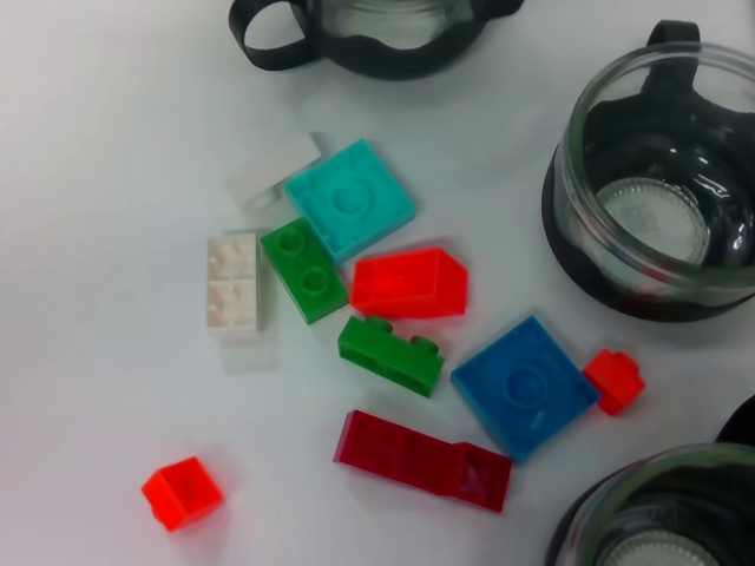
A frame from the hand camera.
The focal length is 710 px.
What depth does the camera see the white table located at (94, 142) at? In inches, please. 9.9 inches
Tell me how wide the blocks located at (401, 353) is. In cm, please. 1.3 centimeters
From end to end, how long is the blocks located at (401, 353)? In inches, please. 1.2 inches
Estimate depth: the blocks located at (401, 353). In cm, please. 21.2 centimeters
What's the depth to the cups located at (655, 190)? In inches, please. 9.5 inches
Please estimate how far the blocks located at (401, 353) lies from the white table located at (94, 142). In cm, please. 13.3 centimeters
